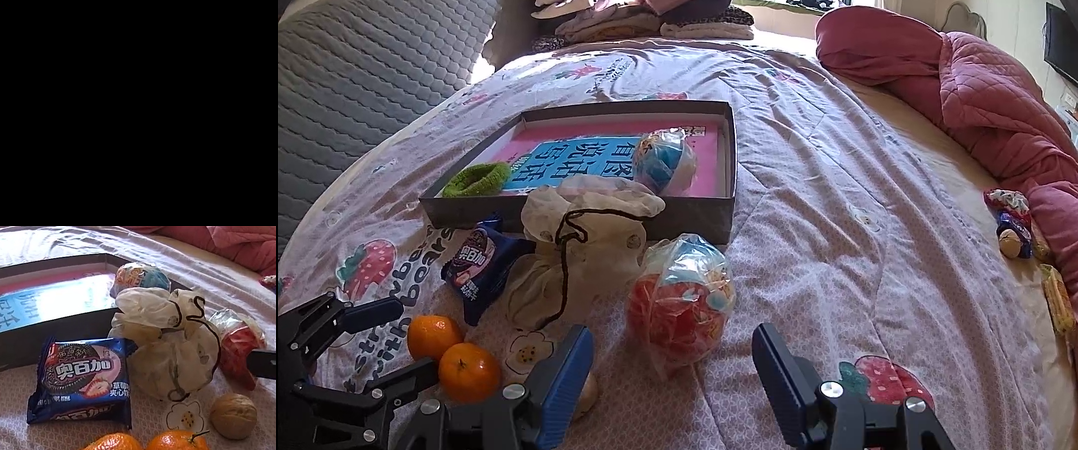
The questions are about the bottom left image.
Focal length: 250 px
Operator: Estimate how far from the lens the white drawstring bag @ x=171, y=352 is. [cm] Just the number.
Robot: 17
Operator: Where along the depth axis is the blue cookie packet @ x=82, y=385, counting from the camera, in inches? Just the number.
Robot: 6
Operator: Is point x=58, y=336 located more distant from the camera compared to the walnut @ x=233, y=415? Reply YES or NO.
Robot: YES
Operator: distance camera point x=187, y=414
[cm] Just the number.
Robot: 17
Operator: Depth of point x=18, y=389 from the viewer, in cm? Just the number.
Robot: 16
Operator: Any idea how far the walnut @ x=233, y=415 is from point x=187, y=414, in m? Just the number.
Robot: 0.03
